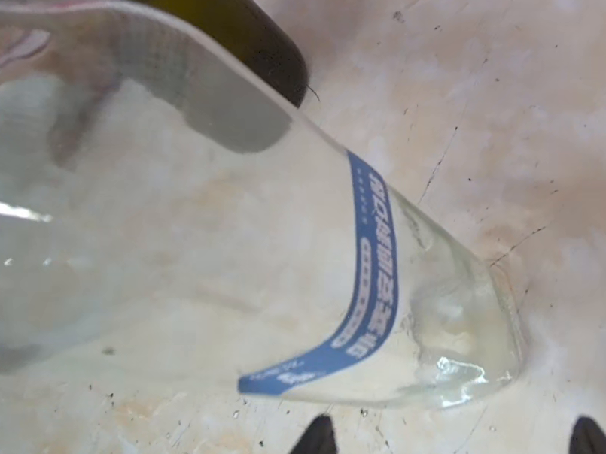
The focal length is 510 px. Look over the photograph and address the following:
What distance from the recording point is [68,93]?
8.9 centimetres

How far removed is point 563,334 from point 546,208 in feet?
0.186

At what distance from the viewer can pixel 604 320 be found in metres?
0.202

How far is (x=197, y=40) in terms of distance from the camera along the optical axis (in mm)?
104

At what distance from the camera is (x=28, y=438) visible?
392mm

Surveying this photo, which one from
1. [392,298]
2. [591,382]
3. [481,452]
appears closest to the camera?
[392,298]

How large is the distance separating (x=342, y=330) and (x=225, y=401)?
8.13 inches

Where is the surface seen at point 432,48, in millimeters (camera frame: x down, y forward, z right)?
(-103, 297, 80)

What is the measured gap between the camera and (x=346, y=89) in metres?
0.328

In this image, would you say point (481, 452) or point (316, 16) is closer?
point (481, 452)

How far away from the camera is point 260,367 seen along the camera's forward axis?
0.385ft

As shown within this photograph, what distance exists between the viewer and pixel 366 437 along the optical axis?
25.6 centimetres

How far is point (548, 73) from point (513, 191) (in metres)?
0.066

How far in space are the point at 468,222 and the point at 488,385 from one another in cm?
7.7

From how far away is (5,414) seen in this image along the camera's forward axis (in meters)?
0.413

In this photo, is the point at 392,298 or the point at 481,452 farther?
the point at 481,452

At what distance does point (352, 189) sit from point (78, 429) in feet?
1.002

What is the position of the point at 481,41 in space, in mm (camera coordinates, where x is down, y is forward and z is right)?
(-103, 277, 105)

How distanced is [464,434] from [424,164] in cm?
13.0

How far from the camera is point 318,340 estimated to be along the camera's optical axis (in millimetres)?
118

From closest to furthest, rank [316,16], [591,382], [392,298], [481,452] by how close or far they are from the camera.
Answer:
[392,298], [591,382], [481,452], [316,16]

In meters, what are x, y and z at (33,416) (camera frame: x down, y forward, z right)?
(0.108, 0.397, -0.161)
